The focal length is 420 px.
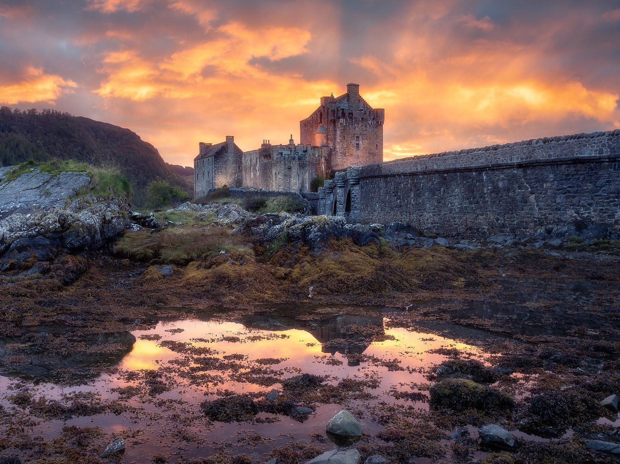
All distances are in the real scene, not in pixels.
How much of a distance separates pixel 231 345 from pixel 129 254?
980cm

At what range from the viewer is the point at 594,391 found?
5320 millimetres

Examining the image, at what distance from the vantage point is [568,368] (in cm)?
618

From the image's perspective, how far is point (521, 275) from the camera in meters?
14.6

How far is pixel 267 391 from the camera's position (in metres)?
5.38

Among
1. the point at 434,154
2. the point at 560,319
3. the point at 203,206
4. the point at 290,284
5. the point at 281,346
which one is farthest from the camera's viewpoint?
the point at 203,206

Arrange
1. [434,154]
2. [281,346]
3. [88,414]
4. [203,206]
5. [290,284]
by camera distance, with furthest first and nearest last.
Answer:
1. [203,206]
2. [434,154]
3. [290,284]
4. [281,346]
5. [88,414]

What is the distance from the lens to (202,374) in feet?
19.3

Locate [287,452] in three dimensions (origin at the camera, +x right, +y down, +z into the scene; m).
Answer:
(-0.21, 2.05, 3.91)

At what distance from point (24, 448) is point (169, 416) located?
4.45 ft

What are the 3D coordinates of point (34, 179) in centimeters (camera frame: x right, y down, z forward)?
(-1092, -209, 1617)

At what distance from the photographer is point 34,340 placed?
23.1ft

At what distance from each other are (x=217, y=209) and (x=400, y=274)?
22.5 metres

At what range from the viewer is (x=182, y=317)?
9298 mm

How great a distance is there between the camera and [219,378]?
19.0 feet

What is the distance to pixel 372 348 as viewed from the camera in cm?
725

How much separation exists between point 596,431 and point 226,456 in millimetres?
3688

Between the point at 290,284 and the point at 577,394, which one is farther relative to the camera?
the point at 290,284

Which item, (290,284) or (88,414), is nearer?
(88,414)

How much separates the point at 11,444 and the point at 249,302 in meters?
7.29

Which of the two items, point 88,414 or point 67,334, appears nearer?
point 88,414

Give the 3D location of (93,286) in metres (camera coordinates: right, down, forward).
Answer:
(-6.34, 1.61, 12.01)

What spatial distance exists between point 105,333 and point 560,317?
30.3 feet
